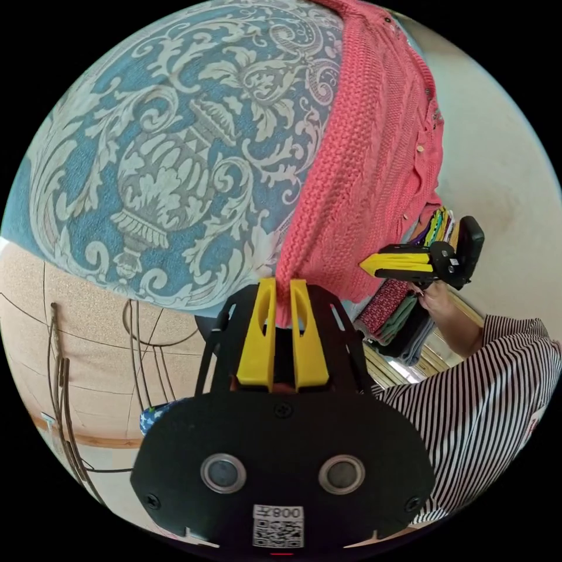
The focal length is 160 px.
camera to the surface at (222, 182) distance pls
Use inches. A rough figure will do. Its depth is about 4 in.
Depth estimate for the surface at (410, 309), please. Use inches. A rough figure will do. It's roughly 26 in from the lens.
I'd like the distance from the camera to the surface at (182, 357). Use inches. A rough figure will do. I'd say 40 in.
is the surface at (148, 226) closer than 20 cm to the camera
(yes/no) Yes
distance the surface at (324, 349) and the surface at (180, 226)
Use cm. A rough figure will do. Around 12 cm.
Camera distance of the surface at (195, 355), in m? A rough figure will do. About 1.09 m.
